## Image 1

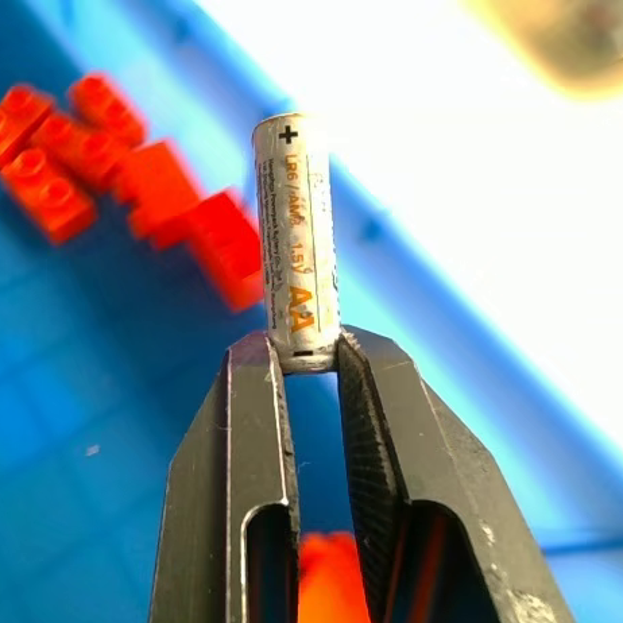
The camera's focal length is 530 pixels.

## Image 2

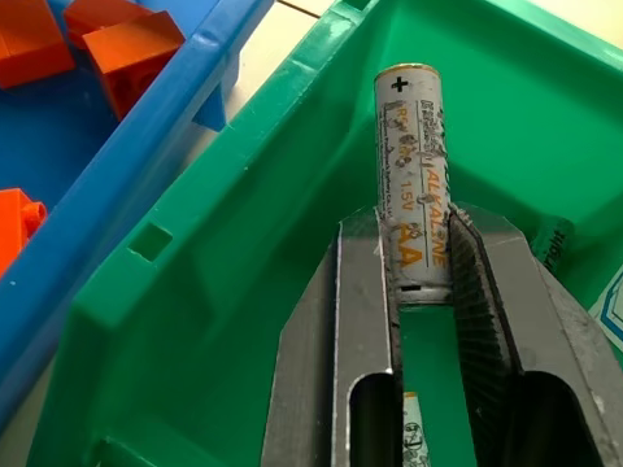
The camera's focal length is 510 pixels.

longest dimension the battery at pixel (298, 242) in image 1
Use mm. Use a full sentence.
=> The object referred to as the battery at pixel (298, 242) in image 1 is roughly 47 mm long.
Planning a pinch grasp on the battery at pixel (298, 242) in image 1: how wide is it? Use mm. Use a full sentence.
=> A gripper closing on the battery at pixel (298, 242) in image 1 needs an opening of about 13 mm.
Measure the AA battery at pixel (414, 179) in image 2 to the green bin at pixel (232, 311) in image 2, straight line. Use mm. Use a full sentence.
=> The segment joining the AA battery at pixel (414, 179) in image 2 and the green bin at pixel (232, 311) in image 2 has a length of 103 mm.
